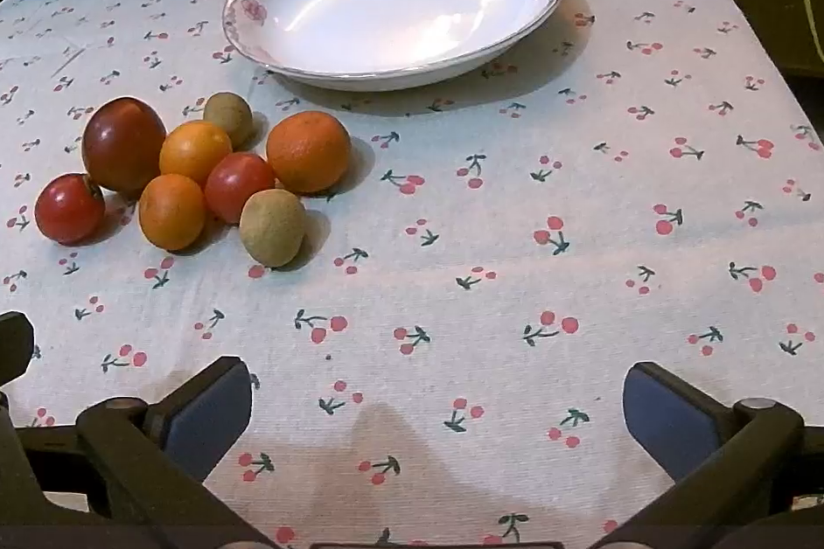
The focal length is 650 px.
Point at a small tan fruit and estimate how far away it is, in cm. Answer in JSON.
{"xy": [272, 216], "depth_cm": 23.8}
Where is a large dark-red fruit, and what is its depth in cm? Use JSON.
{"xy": [122, 142], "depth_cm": 26.5}
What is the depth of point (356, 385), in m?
0.212
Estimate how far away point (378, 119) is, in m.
0.303
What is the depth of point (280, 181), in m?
0.265
